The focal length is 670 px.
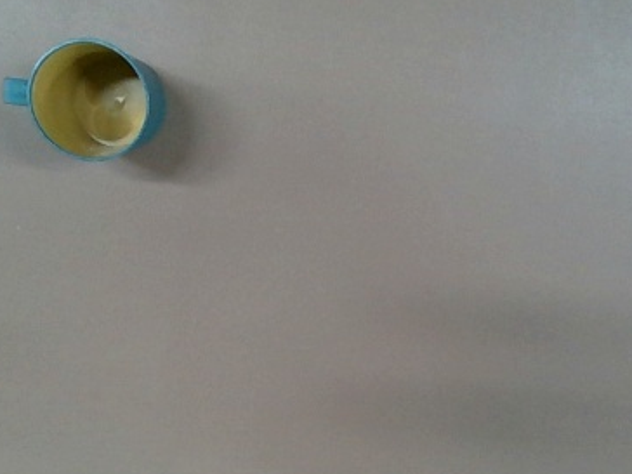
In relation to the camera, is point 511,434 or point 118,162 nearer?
point 118,162

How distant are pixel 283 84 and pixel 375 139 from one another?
0.088 metres

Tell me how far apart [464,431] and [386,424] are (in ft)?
0.240

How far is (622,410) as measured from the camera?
62.1 cm

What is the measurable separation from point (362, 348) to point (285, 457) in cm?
12.7

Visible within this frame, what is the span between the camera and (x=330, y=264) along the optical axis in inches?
22.97

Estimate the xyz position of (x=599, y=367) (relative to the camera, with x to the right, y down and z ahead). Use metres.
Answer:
(0.257, 0.119, 0.612)

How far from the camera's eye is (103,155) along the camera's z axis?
50.5 centimetres

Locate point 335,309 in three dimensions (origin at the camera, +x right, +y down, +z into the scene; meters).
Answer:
(0.017, 0.065, 0.591)

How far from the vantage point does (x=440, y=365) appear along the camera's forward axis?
23.80 inches

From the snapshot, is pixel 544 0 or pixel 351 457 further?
pixel 351 457

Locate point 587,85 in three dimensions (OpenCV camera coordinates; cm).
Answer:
(22.2, -12.3, 56.8)

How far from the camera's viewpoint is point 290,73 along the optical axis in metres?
0.554

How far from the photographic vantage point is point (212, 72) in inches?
21.68

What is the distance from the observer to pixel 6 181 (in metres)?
0.556

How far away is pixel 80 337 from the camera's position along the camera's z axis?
58.3 centimetres

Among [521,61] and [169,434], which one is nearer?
[521,61]

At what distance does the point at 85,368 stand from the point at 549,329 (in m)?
0.416

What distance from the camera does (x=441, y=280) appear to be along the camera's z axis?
1.938 feet

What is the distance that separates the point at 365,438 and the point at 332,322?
0.384ft

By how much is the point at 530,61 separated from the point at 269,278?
279mm
